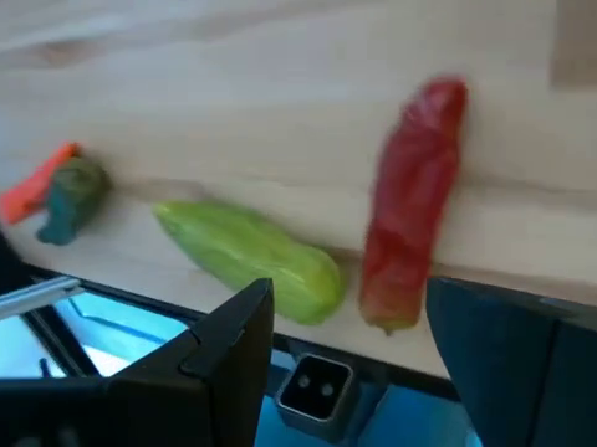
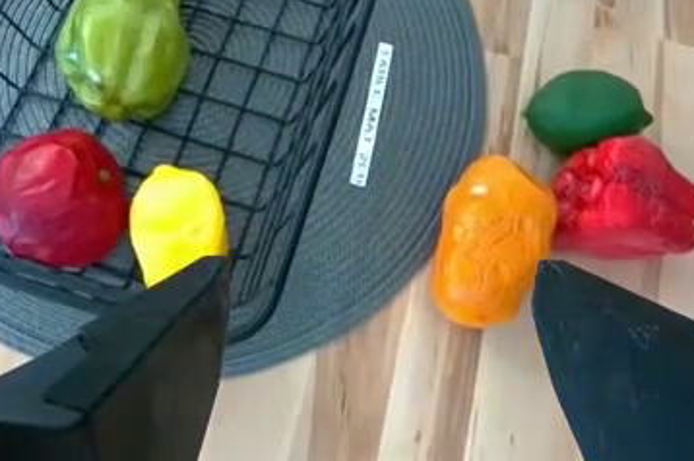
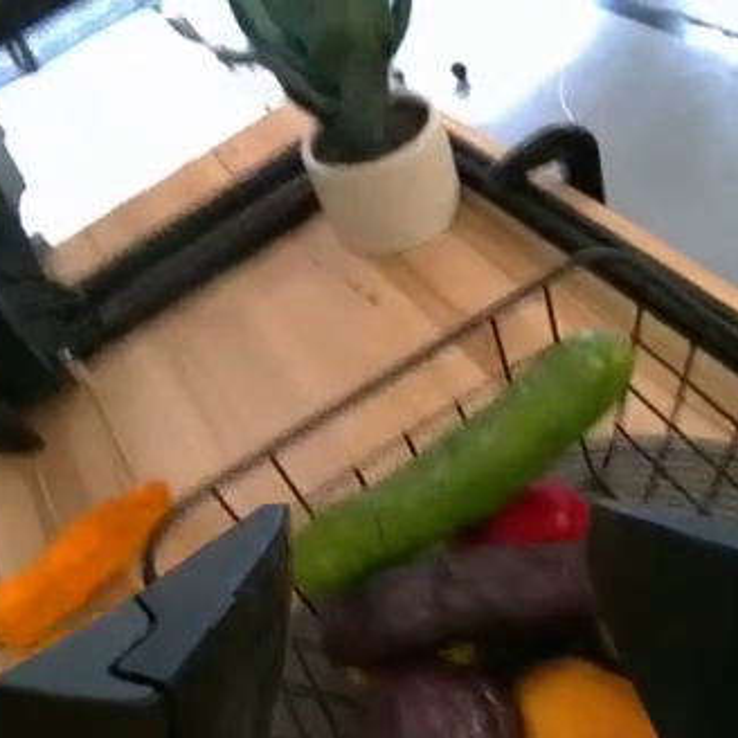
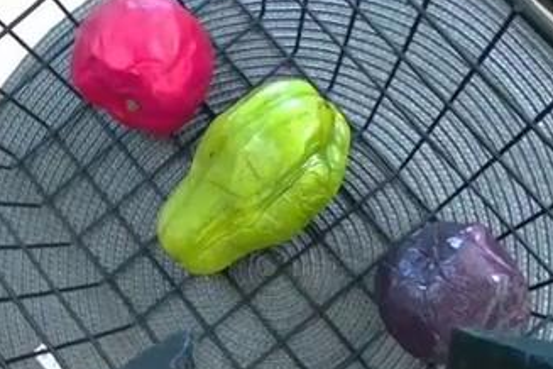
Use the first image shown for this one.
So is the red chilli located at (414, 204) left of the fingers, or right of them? right
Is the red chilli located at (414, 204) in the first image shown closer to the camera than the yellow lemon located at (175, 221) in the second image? yep
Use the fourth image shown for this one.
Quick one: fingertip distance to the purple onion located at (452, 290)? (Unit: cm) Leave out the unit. 13.4
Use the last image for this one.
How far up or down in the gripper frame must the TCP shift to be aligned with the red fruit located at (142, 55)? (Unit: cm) 5.4 up
